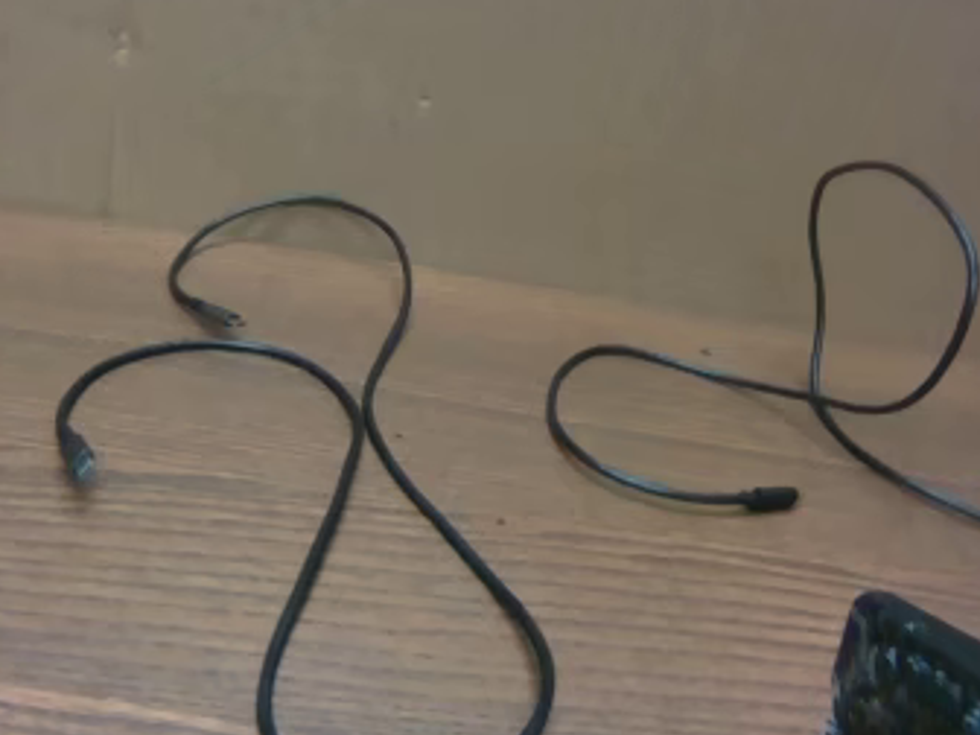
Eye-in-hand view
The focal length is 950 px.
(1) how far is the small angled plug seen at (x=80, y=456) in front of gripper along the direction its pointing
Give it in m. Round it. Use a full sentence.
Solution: Along the gripper's pointing direction, the small angled plug seen at (x=80, y=456) lies ahead of the fingertips by 0.24 metres.
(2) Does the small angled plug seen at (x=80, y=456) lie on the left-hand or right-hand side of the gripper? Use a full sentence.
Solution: Relative to my fingers, the small angled plug seen at (x=80, y=456) is on my left.
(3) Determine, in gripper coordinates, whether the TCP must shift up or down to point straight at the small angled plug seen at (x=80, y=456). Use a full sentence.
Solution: In the tool frame, the vertical direction toward the small angled plug seen at (x=80, y=456) is down.
